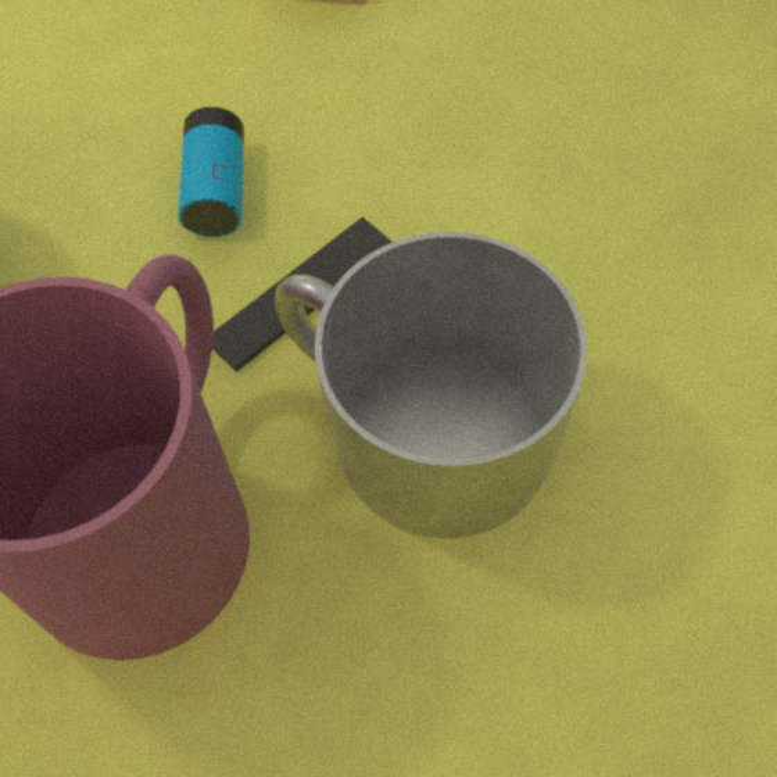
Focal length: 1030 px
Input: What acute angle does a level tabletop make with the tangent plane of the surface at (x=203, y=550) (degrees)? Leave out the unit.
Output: 90
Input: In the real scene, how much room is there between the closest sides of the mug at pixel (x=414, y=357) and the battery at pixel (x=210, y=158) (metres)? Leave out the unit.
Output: 0.064
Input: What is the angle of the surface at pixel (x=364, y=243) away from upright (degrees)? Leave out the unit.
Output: 90
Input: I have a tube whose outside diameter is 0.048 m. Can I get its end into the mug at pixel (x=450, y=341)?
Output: yep
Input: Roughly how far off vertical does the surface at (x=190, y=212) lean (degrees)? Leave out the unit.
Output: 1
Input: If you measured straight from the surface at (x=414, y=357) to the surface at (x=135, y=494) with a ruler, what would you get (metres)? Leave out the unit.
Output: 0.165
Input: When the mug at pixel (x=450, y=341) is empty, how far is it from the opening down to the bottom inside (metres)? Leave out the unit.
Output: 0.068
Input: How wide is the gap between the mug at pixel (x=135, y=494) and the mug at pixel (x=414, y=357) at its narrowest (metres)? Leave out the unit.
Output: 0.022
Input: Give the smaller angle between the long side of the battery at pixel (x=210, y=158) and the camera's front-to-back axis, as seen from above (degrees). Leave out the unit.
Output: 0
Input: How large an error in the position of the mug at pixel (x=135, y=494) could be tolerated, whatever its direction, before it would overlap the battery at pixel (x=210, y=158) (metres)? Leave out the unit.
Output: 0.068
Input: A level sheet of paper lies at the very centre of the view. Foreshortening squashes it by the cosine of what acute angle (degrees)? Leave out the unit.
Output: 28
